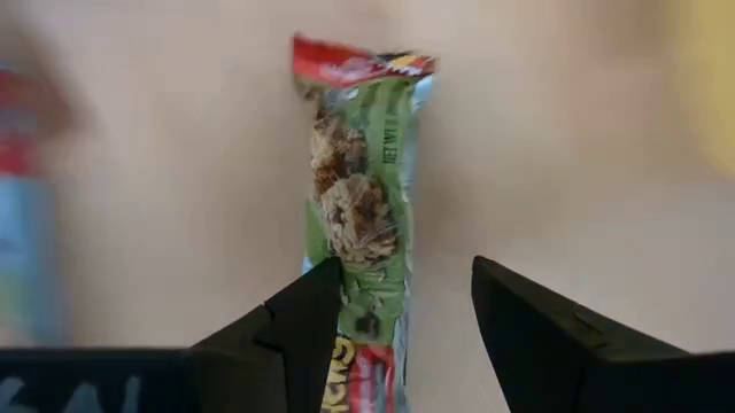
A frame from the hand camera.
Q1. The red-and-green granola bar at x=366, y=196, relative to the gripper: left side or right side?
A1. left

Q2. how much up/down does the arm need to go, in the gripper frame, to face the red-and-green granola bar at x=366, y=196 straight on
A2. 0.9 in up

